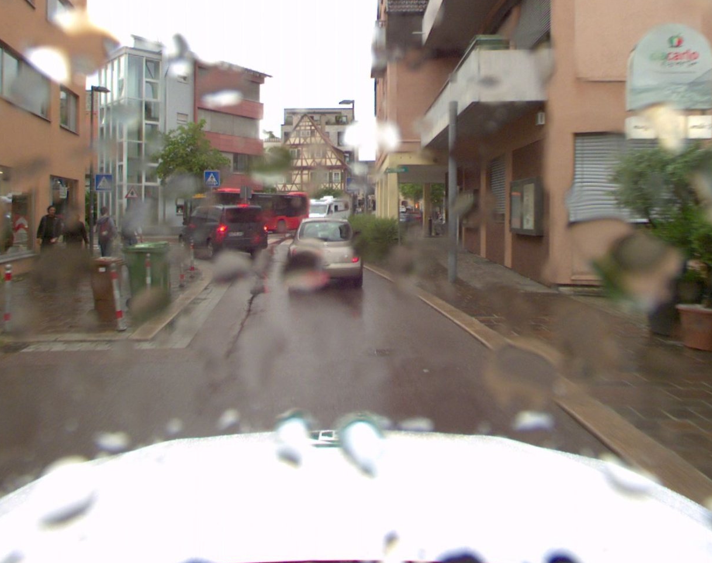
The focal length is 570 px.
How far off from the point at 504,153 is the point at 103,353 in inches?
419

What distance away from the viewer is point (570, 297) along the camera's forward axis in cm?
1111

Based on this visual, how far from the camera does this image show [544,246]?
11852mm

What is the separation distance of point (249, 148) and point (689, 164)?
4130cm

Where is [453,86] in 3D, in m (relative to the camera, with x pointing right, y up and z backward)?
(2.12, 4.23, -12.14)

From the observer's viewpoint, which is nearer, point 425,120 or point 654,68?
point 654,68

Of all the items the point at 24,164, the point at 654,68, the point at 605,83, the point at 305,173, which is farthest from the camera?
the point at 305,173

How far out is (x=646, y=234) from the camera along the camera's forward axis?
22.8ft

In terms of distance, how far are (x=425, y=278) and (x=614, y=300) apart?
397 centimetres

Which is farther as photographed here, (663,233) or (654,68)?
(654,68)

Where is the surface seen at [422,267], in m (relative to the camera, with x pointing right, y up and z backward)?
(1.70, 0.40, -15.00)

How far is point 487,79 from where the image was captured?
36.6 feet

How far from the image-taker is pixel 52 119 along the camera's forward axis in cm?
1591

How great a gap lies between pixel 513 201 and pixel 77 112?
1473 cm

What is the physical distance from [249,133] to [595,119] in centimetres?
3746

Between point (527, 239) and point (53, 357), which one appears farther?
point (527, 239)

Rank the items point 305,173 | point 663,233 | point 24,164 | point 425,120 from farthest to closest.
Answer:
point 305,173 > point 425,120 > point 24,164 > point 663,233

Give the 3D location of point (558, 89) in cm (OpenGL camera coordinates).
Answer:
(388, 368, -1081)

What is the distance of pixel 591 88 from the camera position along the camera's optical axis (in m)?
10.8

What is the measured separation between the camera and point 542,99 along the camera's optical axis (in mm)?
11207

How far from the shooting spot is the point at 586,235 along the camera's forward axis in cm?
1124

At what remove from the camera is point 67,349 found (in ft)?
22.1

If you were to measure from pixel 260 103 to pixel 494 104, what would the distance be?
3708 cm
